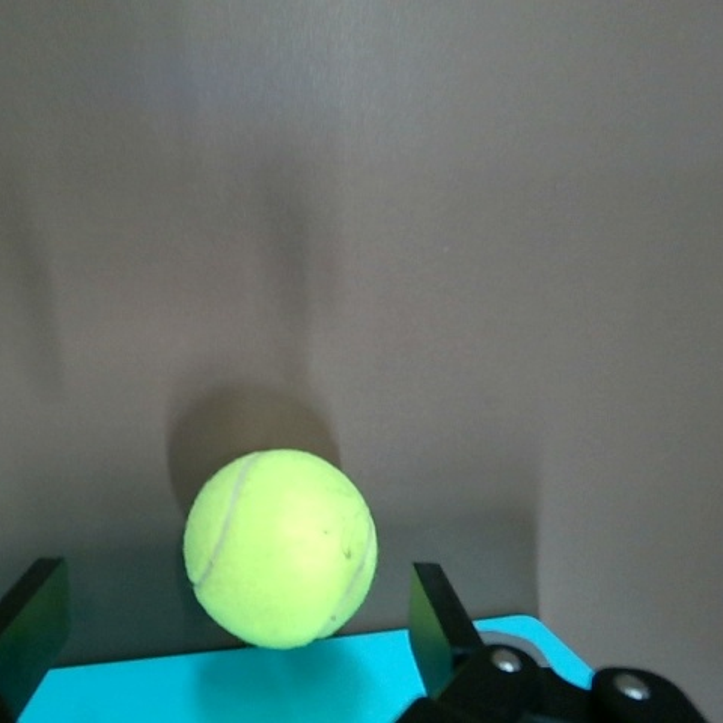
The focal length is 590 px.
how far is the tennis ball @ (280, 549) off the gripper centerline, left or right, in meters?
The TCP must translate sideways to align with the tennis ball @ (280, 549), by 0.010 meters to the right.
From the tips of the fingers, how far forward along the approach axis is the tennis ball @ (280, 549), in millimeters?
The forward distance from the fingertips along the gripper's pointing direction to the tennis ball @ (280, 549) is 17 millimeters.
